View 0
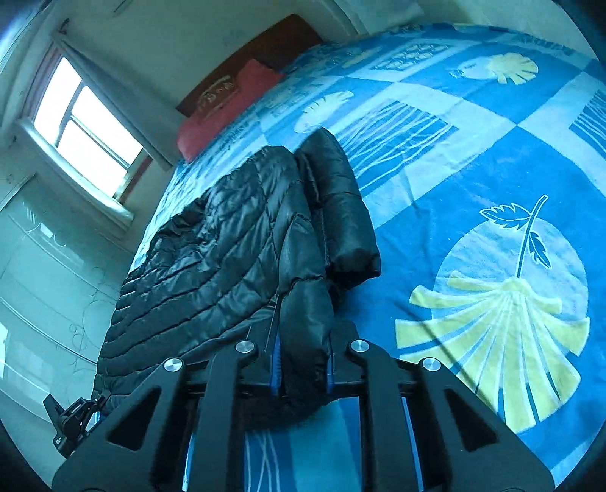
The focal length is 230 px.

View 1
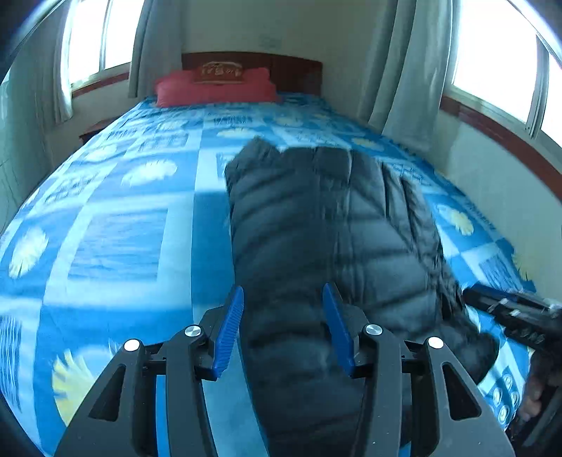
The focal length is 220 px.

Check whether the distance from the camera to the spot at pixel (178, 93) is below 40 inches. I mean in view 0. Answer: No.
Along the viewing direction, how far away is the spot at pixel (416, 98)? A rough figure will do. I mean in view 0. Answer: 9 inches.
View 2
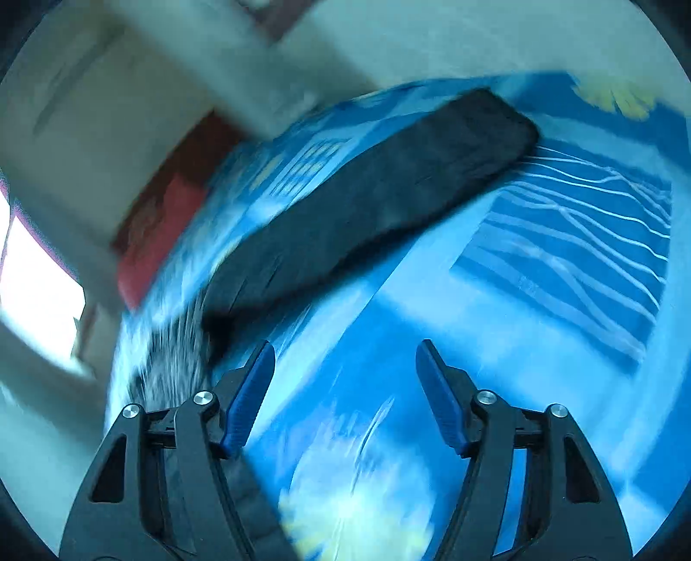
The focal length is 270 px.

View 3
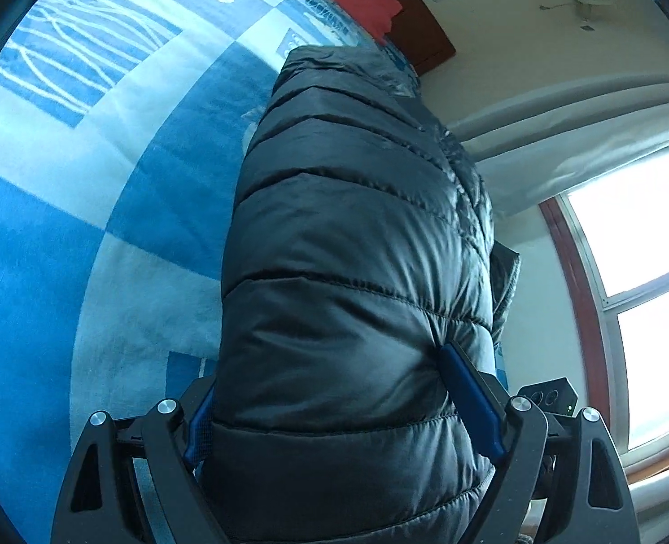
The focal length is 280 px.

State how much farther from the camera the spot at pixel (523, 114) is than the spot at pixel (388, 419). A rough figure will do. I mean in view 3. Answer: 25 inches.
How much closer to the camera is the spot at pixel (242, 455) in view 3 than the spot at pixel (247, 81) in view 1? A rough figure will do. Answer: 43 inches.
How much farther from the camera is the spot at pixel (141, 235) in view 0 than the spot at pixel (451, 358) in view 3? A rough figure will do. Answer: 78 inches.
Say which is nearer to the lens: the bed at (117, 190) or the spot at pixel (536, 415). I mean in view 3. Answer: The spot at pixel (536, 415).
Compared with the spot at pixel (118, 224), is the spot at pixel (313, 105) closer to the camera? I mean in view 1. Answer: No.
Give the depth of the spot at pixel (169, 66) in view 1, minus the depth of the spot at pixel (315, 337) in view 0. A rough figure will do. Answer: 39 inches.
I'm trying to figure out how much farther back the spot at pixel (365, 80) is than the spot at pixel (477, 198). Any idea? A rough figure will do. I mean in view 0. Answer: 9 inches.
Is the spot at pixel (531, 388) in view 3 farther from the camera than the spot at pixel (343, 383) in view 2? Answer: Yes.
